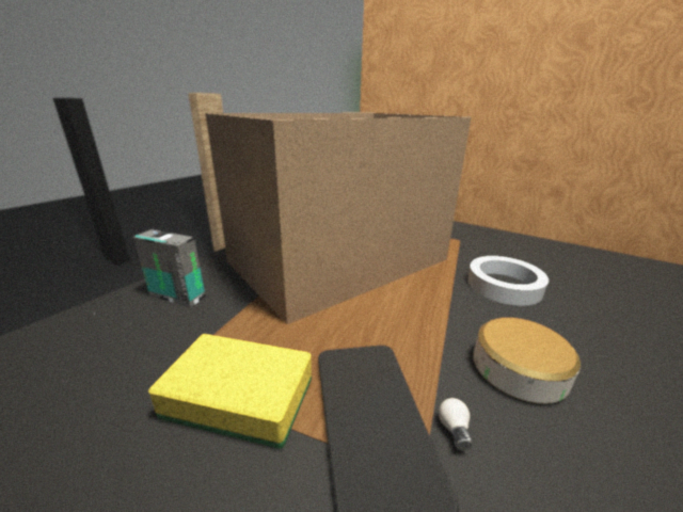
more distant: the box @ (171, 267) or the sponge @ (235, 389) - the box
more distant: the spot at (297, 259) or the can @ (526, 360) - the spot at (297, 259)
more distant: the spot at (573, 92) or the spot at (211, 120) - the spot at (573, 92)
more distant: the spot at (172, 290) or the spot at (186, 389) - the spot at (172, 290)
